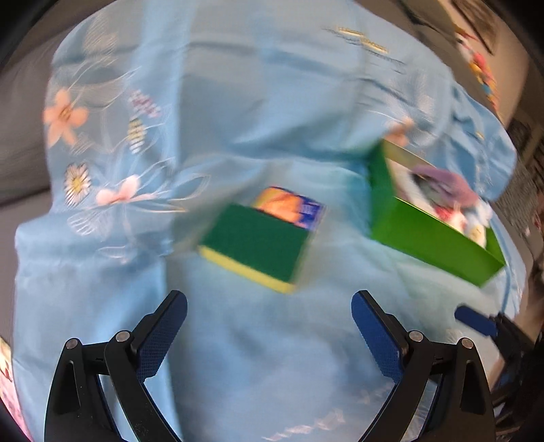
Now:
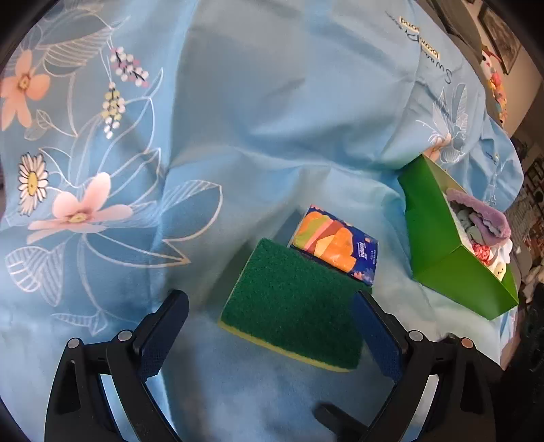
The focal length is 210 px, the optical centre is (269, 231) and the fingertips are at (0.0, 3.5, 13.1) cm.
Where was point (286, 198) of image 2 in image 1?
[256, 182]
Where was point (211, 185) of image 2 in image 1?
[203, 175]
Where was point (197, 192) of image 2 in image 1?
[193, 179]
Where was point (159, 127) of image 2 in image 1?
[171, 144]
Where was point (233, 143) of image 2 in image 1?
[221, 150]
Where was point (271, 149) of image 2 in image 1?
[248, 152]
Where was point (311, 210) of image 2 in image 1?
[270, 187]
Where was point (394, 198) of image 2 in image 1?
[354, 178]
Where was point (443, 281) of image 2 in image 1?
[400, 238]
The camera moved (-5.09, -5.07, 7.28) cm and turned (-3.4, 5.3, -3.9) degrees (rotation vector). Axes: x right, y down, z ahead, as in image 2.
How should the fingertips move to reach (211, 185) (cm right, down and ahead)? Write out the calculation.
In image 1: (203, 175)
Lens distortion: too large to triangulate
Depth by eye ≈ 14.0 cm
Right of the camera ≈ -4.1 cm
Down from the camera ≈ -3.3 cm
Offset = (right, down, depth) - fingertips = (-4.1, -3.3, 14.0) - (0.0, 3.5, 13.1) = (-4.1, -6.8, 0.9) cm
Between the fingers? no
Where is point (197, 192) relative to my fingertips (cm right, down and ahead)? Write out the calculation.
In image 1: (193, 179)
Lens distortion: too large to triangulate
Depth by eye ≈ 12.8 cm
Right of the camera ≈ -4.7 cm
Down from the camera ≈ -2.5 cm
Offset = (right, down, depth) - fingertips = (-4.7, -2.5, 12.8) - (0.0, 3.5, 13.1) = (-4.7, -6.0, -0.3) cm
Between the fingers? no
